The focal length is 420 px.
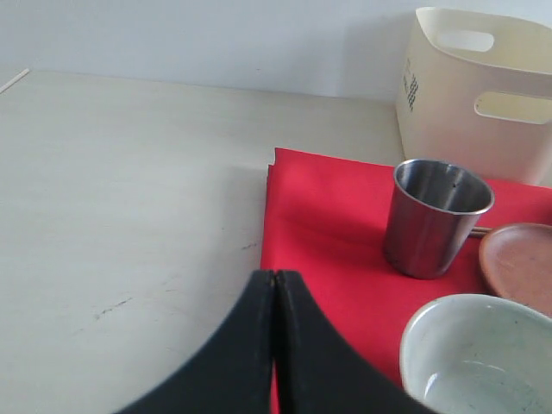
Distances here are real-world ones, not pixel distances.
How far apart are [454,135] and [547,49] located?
208 mm

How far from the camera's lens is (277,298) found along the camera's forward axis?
9.8cm

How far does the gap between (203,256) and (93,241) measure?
100 millimetres

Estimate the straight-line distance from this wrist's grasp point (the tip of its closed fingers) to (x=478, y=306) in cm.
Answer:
20.2

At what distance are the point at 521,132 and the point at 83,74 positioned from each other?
609mm

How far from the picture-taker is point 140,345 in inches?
11.88

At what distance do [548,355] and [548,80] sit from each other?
10.57 inches

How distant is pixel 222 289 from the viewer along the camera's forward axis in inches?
13.66

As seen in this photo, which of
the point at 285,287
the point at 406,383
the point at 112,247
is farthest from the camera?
the point at 112,247

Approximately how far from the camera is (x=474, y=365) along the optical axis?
0.286 metres

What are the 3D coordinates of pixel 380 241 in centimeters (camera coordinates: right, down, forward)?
(9.8, 5.0, 39.2)

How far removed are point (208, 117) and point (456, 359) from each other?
42.8 centimetres

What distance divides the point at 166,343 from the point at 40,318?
0.095 m

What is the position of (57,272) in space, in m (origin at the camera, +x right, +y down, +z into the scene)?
(-0.176, 0.069, 0.347)

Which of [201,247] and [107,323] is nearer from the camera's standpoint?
[107,323]

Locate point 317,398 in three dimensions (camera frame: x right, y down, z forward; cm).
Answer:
(0.6, 3.0, 6.2)

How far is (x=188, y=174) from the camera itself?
1.561 feet

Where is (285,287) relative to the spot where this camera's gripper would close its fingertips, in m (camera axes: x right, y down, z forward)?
(0.001, -0.008, -0.017)

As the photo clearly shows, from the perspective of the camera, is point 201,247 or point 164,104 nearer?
point 201,247

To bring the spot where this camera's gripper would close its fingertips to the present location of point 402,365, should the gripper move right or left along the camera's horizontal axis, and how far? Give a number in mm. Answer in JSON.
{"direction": "right", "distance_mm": 69}

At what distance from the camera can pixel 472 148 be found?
46.6cm

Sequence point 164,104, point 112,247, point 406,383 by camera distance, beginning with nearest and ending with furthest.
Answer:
1. point 406,383
2. point 112,247
3. point 164,104

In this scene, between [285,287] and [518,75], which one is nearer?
[285,287]

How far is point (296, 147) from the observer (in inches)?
21.44

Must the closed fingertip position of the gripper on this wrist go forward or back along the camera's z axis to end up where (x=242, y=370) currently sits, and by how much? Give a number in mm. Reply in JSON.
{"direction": "back", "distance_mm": 50}

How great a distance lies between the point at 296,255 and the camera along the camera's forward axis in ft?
1.224

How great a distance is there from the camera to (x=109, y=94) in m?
0.620
